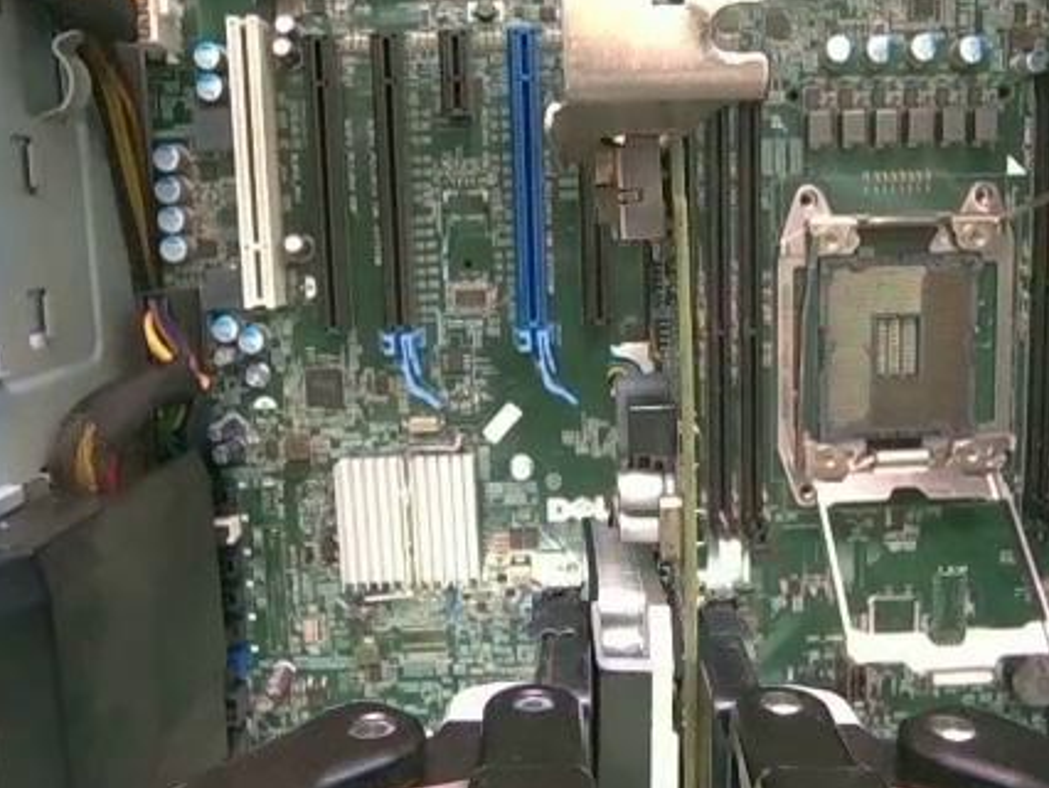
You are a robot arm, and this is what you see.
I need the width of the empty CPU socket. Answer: 7.7 cm
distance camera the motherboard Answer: 30.4 cm
